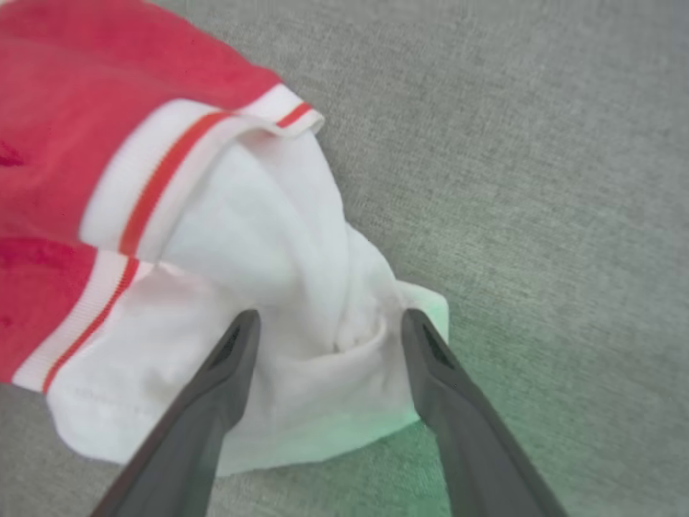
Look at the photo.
camera-to-spot at <679, 156> distance:
12cm
depth to the spot at <339, 169>:
12cm
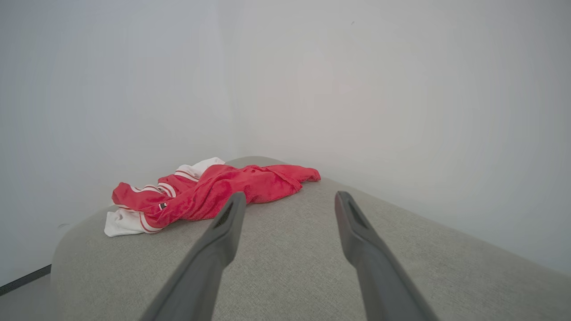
camera-to-spot at <337, 133> distance:
63cm
depth to the spot at <273, 97>:
76cm
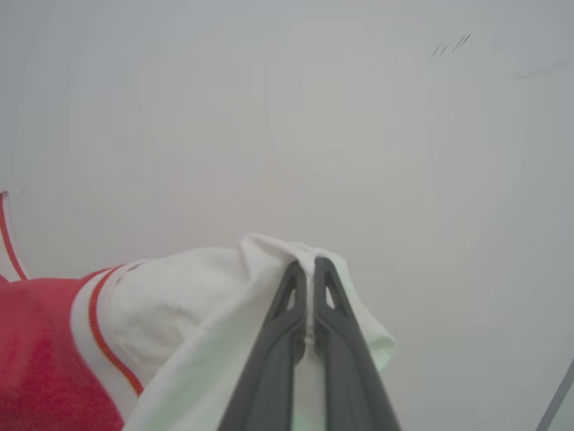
camera-to-spot at <146, 40> distance:
37cm
depth to the spot at <415, 179>:
35cm
